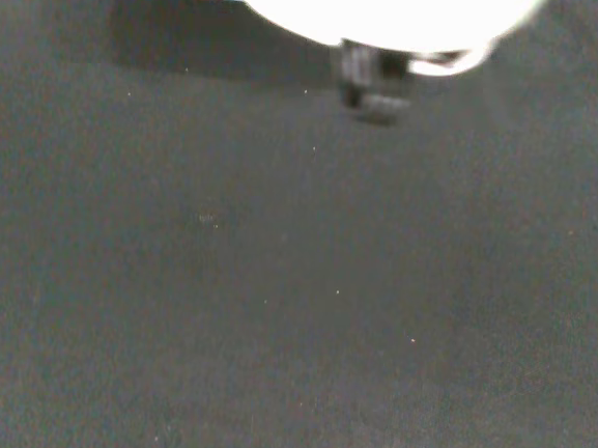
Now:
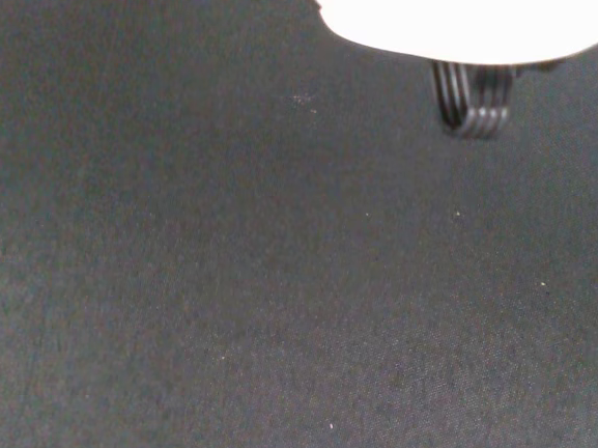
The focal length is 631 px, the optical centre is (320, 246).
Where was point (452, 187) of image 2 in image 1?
[329, 272]
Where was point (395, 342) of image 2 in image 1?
[299, 407]
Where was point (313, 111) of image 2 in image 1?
[215, 227]
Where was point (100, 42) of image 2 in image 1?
[47, 197]
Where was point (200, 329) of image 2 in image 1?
[135, 417]
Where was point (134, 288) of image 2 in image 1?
[79, 389]
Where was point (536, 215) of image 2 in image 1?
[398, 286]
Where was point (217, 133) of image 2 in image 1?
[140, 253]
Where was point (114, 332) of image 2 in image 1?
[63, 428]
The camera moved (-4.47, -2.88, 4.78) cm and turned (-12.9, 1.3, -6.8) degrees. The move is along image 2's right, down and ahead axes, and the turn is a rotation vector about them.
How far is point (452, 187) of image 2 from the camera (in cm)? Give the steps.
In image 1: (329, 272)
Lens distortion: small
With the camera's turn undone = (329, 272) rotated by (12.9, -1.3, 6.8) degrees = (320, 129)
Disparity in x = 320 - 452 = -132 px
Pixels from centre = 320 - 320 = 0 px
Depth = (focal length · move right - pixels from centre · move ahead) / disparity = (631 · (-4.47) - 0 · 4.78) / (-132) = (-2820.57 - 0) / (-132) = -2820.57 / (-132) = 21.4 cm
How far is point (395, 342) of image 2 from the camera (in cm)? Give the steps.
In image 1: (299, 407)
Lens distortion: small
With the camera's turn undone = (299, 407) rotated by (12.9, -1.3, 6.8) degrees = (275, 258)
Disparity in x = 275 - 395 = -120 px
Pixels from centre = 275 - 320 = -45 px
Depth = (focal length · move right - pixels from centre · move ahead) / disparity = (631 · (-4.47) - (-45) · 4.78) / (-120) = (-2820.57 - (-215.1)) / (-120) = -2605.47 / (-120) = 21.7 cm
